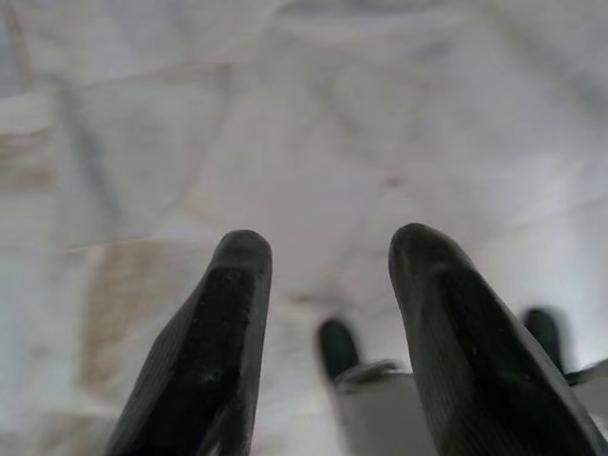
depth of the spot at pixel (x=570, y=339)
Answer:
647 mm.
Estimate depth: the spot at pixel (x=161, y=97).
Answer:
796 mm.
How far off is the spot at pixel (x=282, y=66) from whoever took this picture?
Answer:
783 mm.
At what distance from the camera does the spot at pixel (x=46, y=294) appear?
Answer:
771 mm.
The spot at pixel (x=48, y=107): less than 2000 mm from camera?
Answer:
Yes.
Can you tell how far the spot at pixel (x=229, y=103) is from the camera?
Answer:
782 mm.
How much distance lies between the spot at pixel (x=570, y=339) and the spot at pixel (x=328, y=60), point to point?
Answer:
681 mm.
